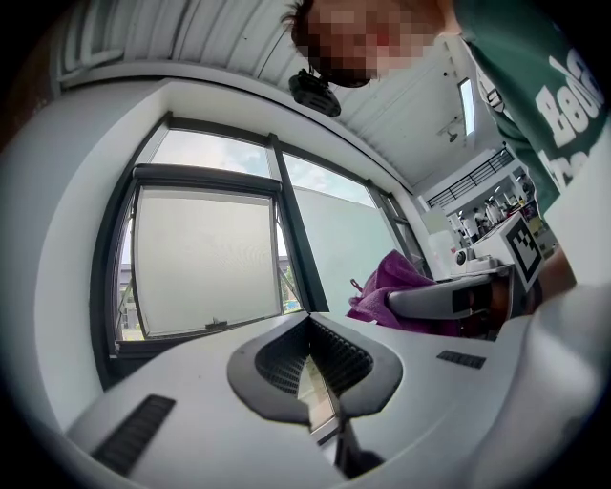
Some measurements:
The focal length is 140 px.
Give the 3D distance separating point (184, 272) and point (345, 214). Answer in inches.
49.5 inches
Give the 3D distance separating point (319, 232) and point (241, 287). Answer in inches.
24.2 inches
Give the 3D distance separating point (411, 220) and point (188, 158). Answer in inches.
125.8 inches
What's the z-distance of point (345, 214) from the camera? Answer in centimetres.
129.5 centimetres
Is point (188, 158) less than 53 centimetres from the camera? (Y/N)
N
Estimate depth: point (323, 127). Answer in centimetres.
115.2 centimetres
